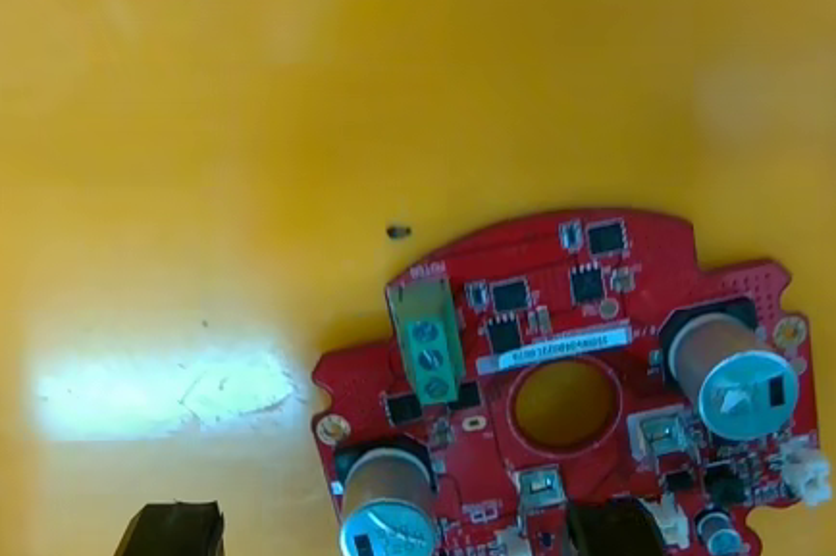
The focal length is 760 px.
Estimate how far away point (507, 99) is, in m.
0.122
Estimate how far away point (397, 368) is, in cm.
13.8
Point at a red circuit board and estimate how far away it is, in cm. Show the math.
Location: (474, 480)
Edges: (325, 468), (812, 368)
Apparent span = √((812 - 325)² + (468 - 368)²) = 497 px
Real span ≈ 9.6 cm
Distance = focal length · real span / apparent span = 760 · 9.6 / 497 = 14.7 cm
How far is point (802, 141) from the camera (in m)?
0.127
